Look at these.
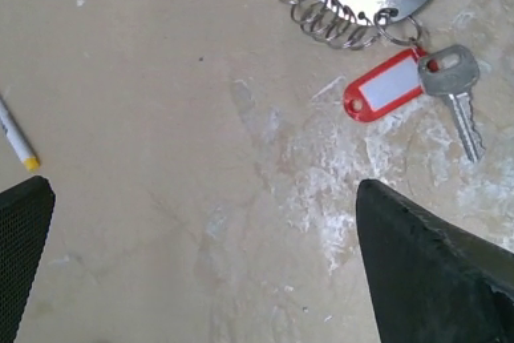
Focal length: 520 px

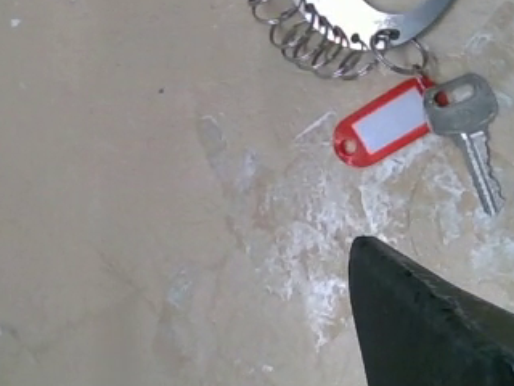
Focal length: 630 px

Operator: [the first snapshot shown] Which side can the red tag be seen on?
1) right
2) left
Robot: 1) right
